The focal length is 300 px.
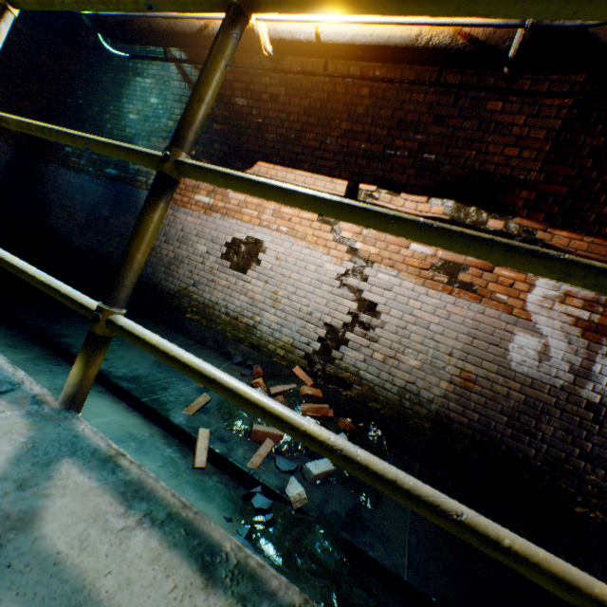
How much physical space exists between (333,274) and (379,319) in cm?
83

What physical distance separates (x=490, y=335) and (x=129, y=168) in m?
6.34

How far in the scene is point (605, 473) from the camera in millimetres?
2836

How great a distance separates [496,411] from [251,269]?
3.40m

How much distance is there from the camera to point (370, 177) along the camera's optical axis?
386cm

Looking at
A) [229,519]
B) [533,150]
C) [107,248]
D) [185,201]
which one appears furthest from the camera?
[107,248]

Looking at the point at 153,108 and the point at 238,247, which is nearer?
the point at 238,247

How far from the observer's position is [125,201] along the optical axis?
544 cm

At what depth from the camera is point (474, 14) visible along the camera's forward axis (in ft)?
2.10

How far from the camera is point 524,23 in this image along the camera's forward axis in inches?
70.7

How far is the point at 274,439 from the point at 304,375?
3.31ft

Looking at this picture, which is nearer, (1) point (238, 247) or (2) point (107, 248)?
(1) point (238, 247)

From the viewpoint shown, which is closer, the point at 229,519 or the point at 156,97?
the point at 229,519

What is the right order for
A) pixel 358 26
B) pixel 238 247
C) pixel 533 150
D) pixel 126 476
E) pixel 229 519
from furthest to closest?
pixel 238 247 > pixel 533 150 > pixel 358 26 > pixel 229 519 > pixel 126 476

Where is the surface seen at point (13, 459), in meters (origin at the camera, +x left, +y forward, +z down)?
(0.56, 0.58, 0.30)

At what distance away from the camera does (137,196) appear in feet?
17.6

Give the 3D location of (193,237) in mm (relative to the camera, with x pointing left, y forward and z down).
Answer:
(1736, 4809, -1044)

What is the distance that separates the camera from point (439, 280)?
138 inches

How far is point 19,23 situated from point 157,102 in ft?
12.6

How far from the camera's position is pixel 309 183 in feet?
13.7

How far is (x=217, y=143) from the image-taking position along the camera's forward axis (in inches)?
187

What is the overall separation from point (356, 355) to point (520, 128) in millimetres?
2929

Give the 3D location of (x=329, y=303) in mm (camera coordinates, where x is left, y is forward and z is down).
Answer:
(-338, 3936, 6)
